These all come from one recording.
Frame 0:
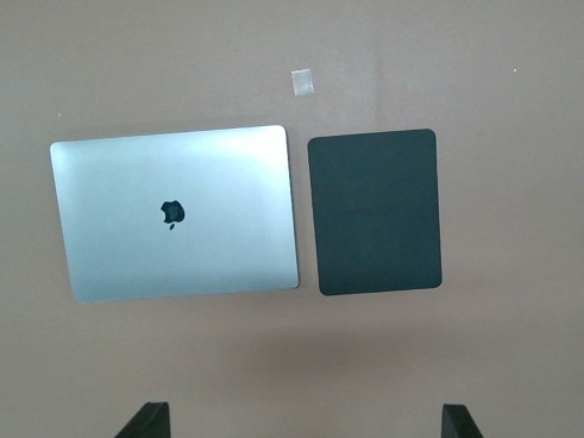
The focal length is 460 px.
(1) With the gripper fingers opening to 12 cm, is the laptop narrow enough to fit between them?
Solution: No.
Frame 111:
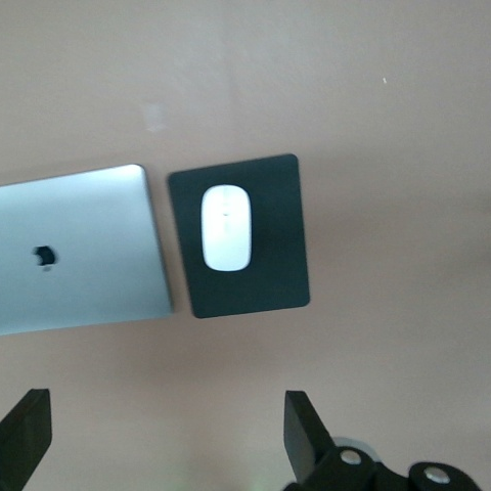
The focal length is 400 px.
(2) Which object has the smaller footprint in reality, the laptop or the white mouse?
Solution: The white mouse.
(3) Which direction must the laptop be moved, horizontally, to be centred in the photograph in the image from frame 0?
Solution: Right.
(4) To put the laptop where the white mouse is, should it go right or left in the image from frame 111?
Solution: Right.
